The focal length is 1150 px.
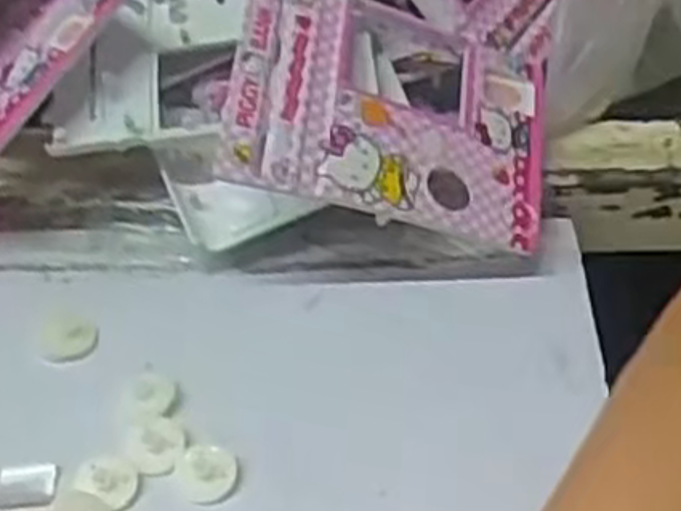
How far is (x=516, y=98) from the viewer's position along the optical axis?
526mm

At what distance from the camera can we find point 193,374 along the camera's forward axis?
18.22 inches

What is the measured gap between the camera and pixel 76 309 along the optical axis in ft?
1.60

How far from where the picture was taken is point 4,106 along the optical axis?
0.49 metres

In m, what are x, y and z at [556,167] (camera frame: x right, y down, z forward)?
(0.101, -0.041, 0.532)

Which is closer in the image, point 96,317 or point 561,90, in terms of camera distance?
point 96,317

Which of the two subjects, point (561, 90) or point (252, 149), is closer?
point (252, 149)

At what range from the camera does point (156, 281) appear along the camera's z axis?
0.51m

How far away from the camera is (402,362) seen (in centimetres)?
47.5

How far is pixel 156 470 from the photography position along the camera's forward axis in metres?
0.43

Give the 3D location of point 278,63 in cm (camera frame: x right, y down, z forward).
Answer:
(-2.6, -8.0, 48.1)

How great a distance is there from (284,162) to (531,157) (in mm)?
124

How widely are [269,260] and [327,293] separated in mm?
33

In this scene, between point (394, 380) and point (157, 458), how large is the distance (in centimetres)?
10.2

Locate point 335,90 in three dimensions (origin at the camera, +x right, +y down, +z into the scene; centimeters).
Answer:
(-0.2, -6.8, 48.0)

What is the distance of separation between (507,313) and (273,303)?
10.1 cm

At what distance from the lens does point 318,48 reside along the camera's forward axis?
0.49 meters

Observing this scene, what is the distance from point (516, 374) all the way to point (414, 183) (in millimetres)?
90

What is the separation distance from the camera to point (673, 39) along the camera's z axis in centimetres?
57.6

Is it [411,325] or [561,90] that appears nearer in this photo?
[411,325]

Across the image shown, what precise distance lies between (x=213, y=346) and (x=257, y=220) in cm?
6.5
